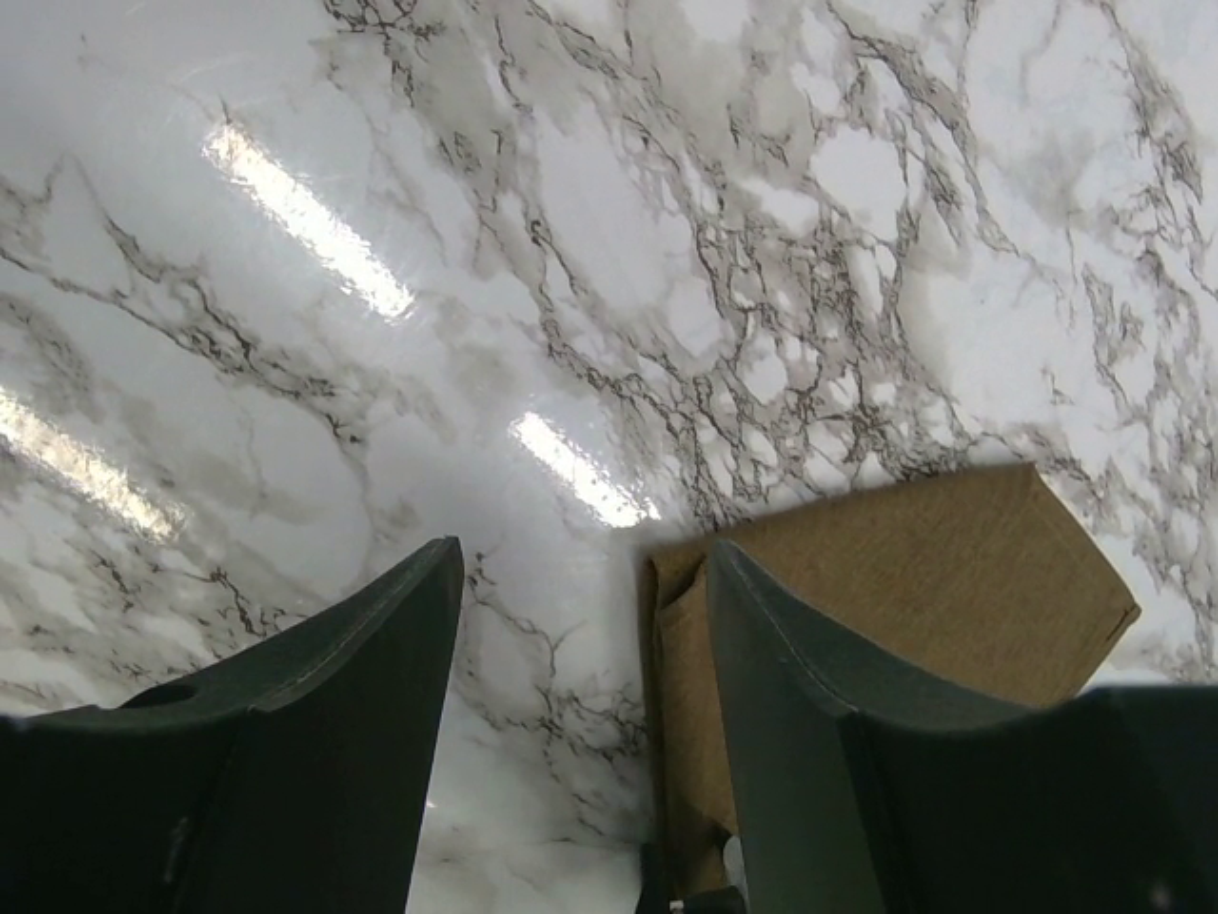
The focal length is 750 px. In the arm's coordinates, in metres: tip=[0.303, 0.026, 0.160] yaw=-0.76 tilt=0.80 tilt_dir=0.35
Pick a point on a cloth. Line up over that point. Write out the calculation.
Cloth: at (965, 572)
Going straight down, the gripper lands at: (436, 454)
Gap right in the image ≈ 0.274 m
Gap up in the image ≈ -0.081 m
Image right, in the arm's axes = (cos(yaw), sin(yaw)) = (cos(-0.76), sin(-0.76)) = (0.725, -0.689)
Image up, in the arm's axes = (-sin(yaw), cos(yaw)) = (0.689, 0.725)
Move = gap right × image right + gap up × image up = 0.274 × (0.725, -0.689) + (-0.081) × (0.689, 0.725) = (0.143, -0.248) m
New position = tip + move = (0.303, 0.026) + (0.143, -0.248) = (0.446, -0.222) m
Distance to move = √(0.143² + (-0.248)²) = 0.286 m
Lined up already (within 0.02 m)? 0.286 ≥ 0.02, so no
